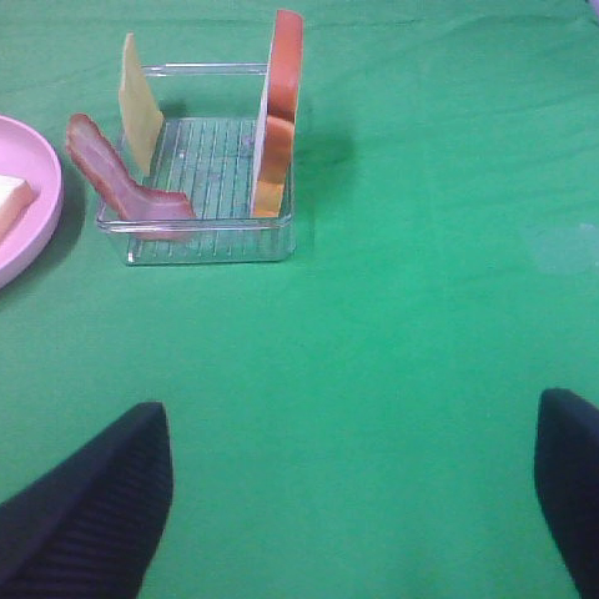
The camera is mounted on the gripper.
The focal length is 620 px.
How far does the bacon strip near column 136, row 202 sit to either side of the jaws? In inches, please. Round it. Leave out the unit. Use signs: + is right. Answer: -6
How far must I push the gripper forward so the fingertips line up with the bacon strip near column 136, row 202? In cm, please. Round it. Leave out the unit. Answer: 36
